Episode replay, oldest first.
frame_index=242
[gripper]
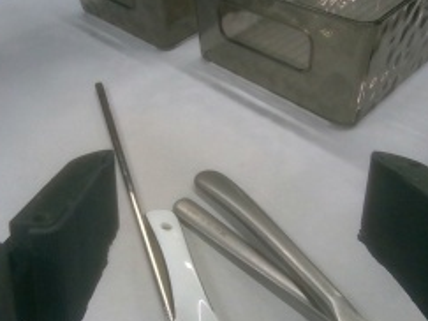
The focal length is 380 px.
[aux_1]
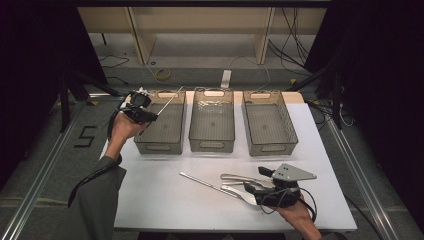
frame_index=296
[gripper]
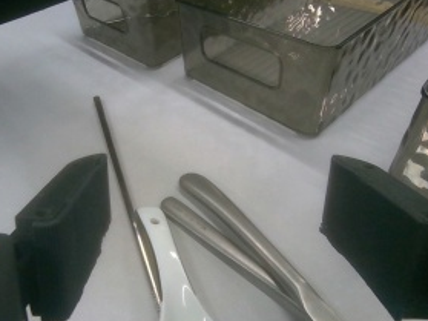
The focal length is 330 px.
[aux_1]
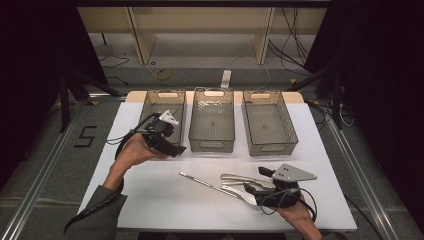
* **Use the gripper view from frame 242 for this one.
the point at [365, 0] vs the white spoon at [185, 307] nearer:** The white spoon at [185, 307]
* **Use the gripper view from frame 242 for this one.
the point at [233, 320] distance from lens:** 0.181 meters
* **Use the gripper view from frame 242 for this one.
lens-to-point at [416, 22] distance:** 0.244 meters
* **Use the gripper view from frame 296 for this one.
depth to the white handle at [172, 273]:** 0.192 meters
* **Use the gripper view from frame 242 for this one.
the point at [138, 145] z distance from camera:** 0.266 meters
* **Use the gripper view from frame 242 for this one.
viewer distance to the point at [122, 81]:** 0.320 meters
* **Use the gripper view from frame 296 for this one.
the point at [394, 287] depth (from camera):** 0.078 meters
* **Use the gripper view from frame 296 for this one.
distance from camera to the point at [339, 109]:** 0.273 meters
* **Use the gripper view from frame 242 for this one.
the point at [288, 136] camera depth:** 0.260 meters
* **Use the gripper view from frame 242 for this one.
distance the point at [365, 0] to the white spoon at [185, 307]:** 0.342 meters
